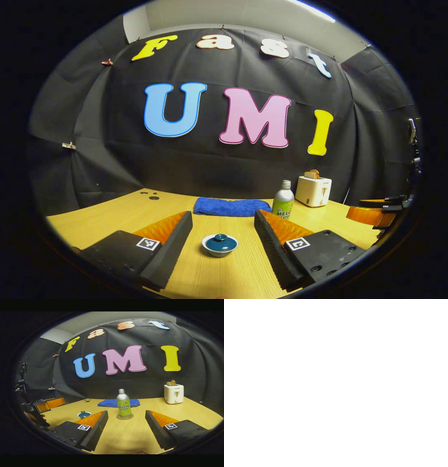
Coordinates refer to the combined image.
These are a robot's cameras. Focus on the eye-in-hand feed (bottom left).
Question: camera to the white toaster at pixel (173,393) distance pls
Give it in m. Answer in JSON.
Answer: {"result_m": 0.356}

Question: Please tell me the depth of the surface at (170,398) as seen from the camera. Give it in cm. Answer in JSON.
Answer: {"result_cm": 37.9}

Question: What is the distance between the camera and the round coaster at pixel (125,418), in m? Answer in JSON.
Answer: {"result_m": 0.356}

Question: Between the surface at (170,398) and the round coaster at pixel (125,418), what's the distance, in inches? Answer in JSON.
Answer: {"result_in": 13.5}

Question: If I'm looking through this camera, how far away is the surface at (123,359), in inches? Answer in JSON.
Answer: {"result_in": 23.7}

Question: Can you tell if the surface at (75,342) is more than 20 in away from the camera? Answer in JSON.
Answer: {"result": true}

